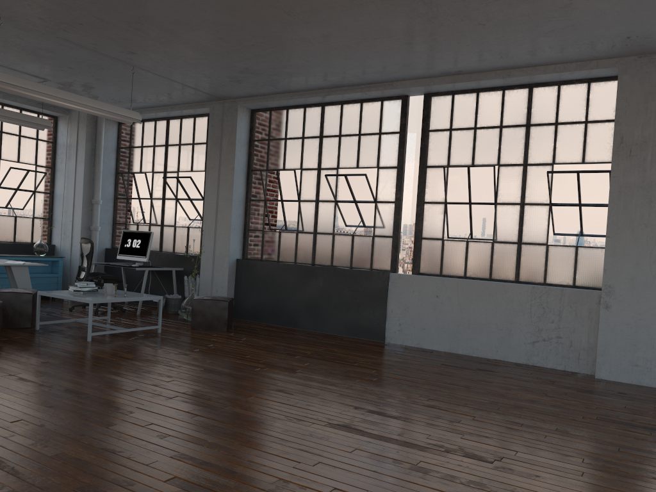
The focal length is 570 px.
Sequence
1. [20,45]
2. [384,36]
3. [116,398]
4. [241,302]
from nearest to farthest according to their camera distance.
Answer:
[116,398], [384,36], [20,45], [241,302]

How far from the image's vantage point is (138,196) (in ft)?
32.4

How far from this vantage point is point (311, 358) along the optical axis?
5.90 m

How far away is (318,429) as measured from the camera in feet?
11.9

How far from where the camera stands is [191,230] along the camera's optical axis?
9.25 m

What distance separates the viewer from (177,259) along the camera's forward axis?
362 inches

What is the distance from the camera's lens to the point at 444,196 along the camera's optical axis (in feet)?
23.0

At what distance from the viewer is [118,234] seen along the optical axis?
10190 millimetres

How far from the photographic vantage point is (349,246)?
7.71m

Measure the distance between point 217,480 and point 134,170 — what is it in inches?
323

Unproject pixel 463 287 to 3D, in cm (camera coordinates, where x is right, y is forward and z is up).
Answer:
(161, 673, -31)

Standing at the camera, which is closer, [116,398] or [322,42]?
[116,398]

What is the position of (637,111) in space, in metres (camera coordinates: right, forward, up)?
(3.07, 5.65, 1.50)

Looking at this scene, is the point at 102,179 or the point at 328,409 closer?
the point at 328,409

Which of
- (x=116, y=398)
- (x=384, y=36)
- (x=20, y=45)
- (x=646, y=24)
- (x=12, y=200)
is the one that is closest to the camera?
(x=116, y=398)

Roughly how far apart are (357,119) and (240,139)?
187 cm

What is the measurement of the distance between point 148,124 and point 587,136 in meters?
7.03

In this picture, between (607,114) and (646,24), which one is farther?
(607,114)

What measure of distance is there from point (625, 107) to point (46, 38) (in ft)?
20.3

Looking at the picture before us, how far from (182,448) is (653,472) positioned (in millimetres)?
2676

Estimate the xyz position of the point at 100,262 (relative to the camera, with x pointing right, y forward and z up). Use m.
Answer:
(-4.03, 10.05, -0.01)

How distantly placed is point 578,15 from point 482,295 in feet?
10.1

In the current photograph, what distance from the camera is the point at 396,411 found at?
4131 millimetres
